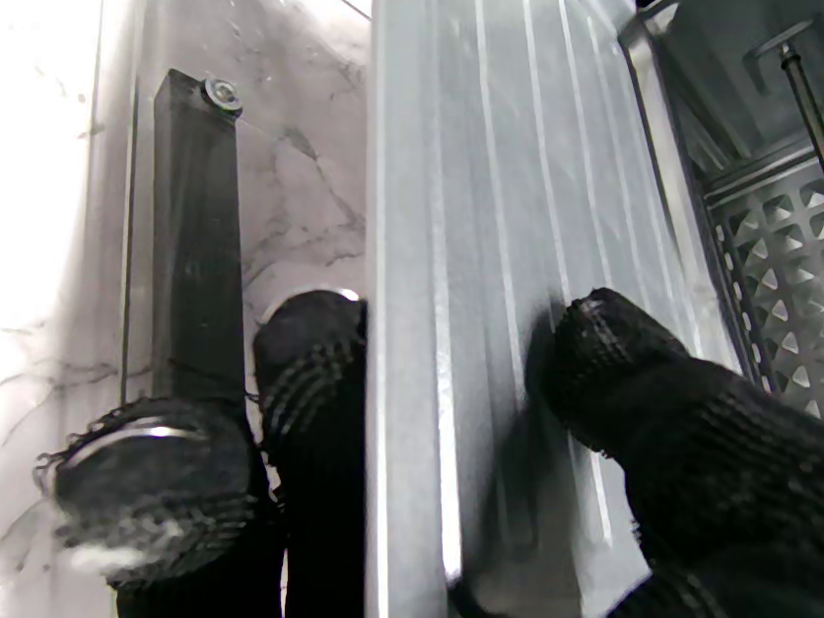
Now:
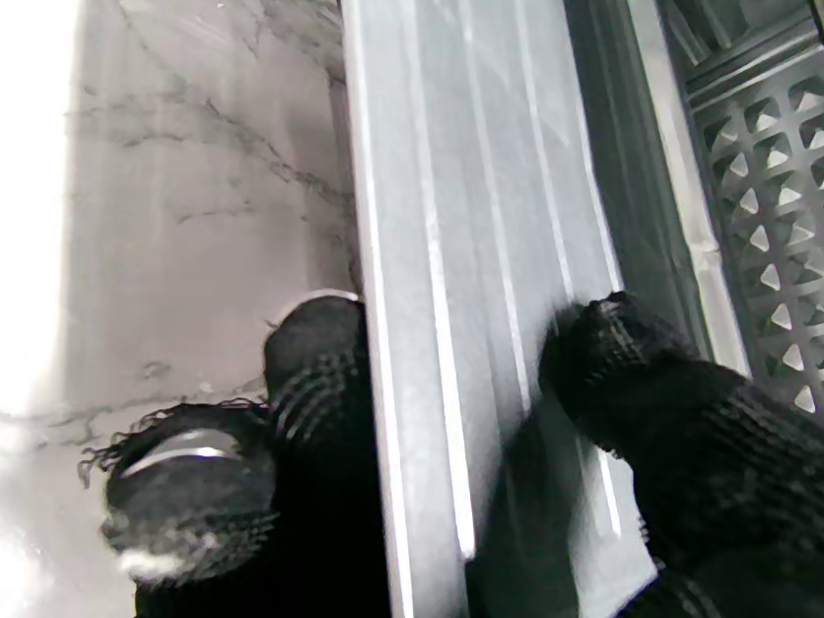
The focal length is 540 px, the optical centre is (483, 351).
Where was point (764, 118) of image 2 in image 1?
[780, 211]
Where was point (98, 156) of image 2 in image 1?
[310, 275]
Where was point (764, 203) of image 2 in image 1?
[782, 281]
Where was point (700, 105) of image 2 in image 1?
[724, 198]
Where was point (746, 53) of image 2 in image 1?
[762, 159]
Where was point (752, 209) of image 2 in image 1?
[772, 286]
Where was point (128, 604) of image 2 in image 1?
hidden
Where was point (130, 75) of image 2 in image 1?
[324, 214]
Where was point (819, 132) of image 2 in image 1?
out of view
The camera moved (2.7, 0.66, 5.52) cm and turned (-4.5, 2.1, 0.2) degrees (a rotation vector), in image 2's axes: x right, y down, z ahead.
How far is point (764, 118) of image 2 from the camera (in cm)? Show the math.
Same point in image 1: (780, 211)
Lens distortion: small
Corrected for the turn = (780, 211) rotated by (4.5, -2.1, -0.2) degrees = (761, 167)
Parallax in y = 167 - 118 = 49 px
Pixels from centre = 167 - 351 = -184 px
Depth = (focal length × move down - pixels from centre × move ahead) / parallax = (540 × 0.66 - (-184) × 5.52) / 49 = (356.4 - (-1015.68)) / 49 = 1372.08 / 49 = 28.0 cm
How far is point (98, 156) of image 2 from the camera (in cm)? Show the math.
Same point in image 1: (310, 275)
Lens distortion: small
Corrected for the turn = (310, 275) rotated by (4.5, -2.1, -0.2) degrees = (285, 231)
Parallax in x = 285 - 98 = 187 px
Pixels from centre = 285 - 483 = -198 px
Depth = (focal length × move right - pixels from centre × move ahead) / parallax = (540 × 2.7 - (-198) × 5.52) / 187 = (1458 - (-1092.96)) / 187 = 2550.96 / 187 = 13.6 cm
